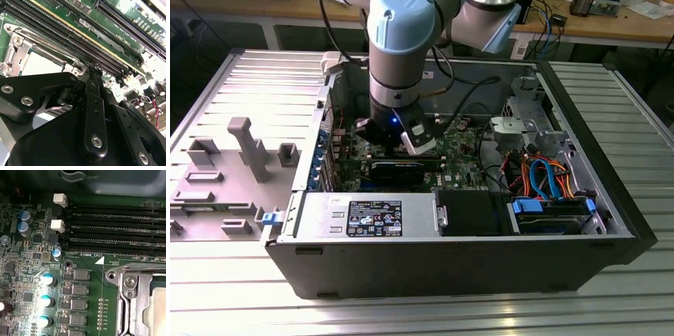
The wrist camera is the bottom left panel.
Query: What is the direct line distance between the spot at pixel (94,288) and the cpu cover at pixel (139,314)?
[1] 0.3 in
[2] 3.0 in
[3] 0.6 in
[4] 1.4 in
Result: [4] 1.4 in
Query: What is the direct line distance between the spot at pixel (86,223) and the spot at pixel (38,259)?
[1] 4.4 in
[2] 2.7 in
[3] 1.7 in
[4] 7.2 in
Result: [3] 1.7 in
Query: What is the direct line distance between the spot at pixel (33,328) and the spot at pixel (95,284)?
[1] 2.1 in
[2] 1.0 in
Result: [1] 2.1 in
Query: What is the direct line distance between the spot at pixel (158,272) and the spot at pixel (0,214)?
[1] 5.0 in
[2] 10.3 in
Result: [1] 5.0 in
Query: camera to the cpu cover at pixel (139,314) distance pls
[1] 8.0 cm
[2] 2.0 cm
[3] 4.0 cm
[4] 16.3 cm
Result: [4] 16.3 cm
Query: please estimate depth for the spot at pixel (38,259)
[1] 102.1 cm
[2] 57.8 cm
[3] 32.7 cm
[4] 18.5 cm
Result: [4] 18.5 cm
